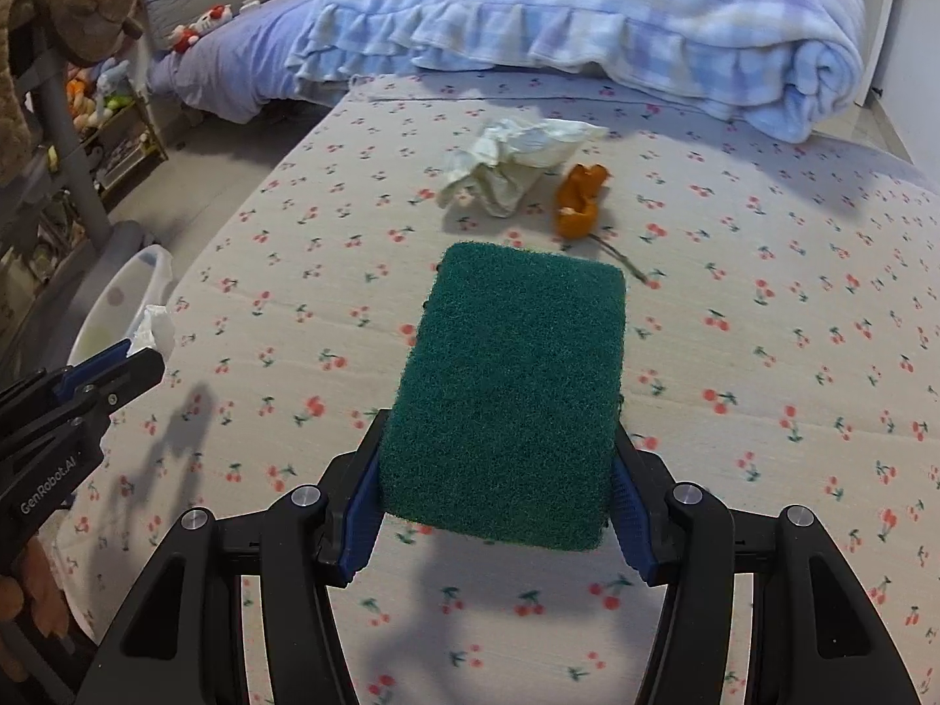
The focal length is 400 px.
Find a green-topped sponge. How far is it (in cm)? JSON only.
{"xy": [515, 399], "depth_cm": 10.0}
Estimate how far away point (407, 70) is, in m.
0.38
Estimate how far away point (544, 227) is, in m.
0.24
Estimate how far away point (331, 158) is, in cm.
30.9
